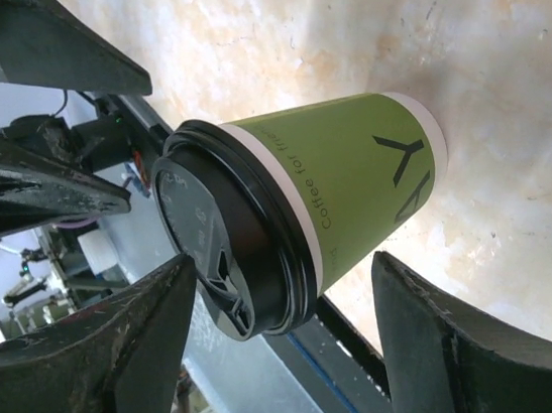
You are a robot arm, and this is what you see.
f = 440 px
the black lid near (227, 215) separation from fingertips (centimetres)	2.5
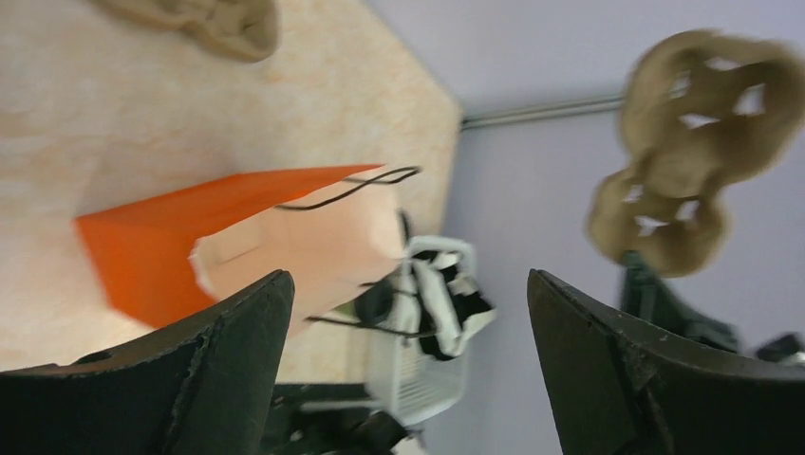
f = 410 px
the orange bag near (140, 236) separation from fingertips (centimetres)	28.6
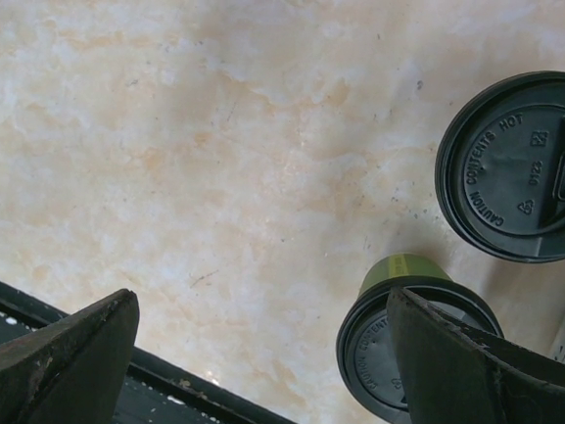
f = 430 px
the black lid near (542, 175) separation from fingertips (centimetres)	14.2
